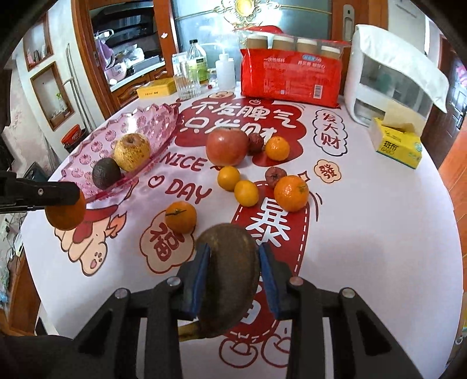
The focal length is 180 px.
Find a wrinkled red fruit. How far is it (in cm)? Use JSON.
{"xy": [273, 174], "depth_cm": 23.6}
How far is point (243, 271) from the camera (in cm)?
9.9
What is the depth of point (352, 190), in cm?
24.0
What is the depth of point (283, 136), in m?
0.329
